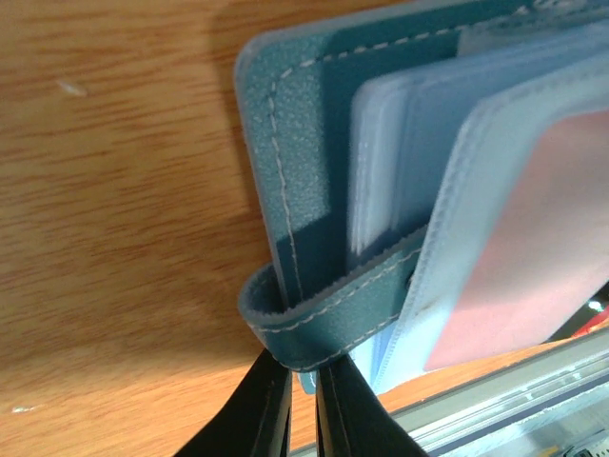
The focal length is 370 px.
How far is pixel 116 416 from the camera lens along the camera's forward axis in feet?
0.300

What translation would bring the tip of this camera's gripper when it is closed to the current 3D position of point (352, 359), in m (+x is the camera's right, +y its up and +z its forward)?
(0.011, 0.005, -0.014)

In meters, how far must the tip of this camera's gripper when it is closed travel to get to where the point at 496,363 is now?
0.121

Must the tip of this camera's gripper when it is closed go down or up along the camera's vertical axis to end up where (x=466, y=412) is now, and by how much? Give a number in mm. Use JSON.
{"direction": "down", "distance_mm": 72}

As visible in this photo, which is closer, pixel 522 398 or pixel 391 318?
pixel 391 318

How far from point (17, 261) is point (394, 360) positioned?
0.249 feet

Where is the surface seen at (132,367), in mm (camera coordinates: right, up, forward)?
(-37, -31, 80)

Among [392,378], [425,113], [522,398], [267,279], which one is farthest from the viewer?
[522,398]

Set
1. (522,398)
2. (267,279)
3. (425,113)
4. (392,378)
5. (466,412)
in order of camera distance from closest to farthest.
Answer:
(425,113) < (267,279) < (392,378) < (466,412) < (522,398)

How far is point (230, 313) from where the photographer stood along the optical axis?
0.261ft

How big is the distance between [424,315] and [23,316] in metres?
0.072

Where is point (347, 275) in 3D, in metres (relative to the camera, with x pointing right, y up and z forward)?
(0.008, -0.008, 0.061)

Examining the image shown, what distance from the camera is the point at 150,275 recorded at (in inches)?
2.55

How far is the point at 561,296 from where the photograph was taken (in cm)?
8.8

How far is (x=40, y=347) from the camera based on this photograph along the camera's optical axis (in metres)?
0.067

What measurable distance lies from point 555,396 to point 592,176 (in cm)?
27.1

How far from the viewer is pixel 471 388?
0.195 meters

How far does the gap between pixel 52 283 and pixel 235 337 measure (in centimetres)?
4.0

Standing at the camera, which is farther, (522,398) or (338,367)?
(522,398)

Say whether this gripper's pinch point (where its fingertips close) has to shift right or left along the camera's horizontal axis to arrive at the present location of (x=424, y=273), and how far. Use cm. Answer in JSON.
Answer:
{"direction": "right", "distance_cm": 2.0}

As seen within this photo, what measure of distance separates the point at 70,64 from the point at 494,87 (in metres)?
0.051

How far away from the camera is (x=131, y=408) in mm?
92

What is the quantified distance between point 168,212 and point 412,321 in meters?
0.050

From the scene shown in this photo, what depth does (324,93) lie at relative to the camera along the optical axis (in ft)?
0.156

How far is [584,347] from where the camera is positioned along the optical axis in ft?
0.702

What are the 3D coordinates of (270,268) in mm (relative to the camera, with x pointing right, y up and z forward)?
(-6, -8, 70)

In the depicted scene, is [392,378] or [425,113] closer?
[425,113]
